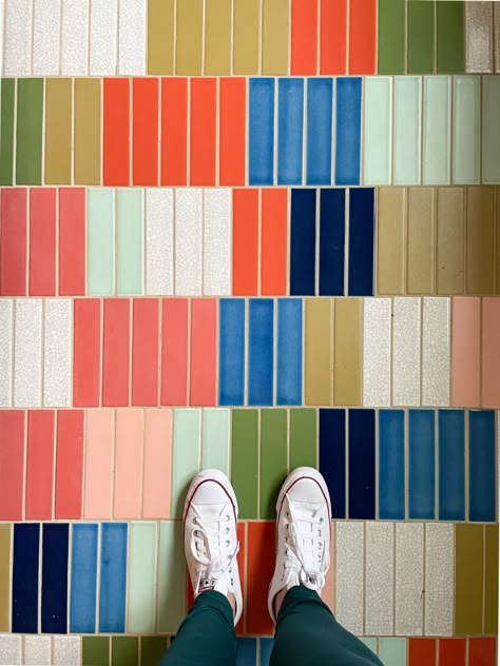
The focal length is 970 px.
The blue tile at [452, 465] lies at roughly 5.7 ft from the camera.
From the viewpoint of this photo, the white sneaker at [302, 533] is 5.6 ft away.
The distance from the red tile at [69, 464] to the olive green tile at [245, 461] is 1.0 ft.
